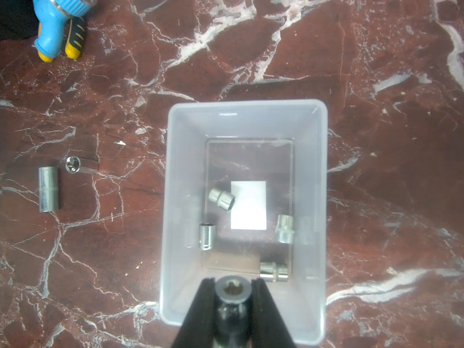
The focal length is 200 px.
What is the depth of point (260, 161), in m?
0.205
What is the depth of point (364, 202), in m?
0.190
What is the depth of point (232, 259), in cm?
20.3
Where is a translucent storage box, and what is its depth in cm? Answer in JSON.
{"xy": [246, 148], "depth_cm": 20.8}
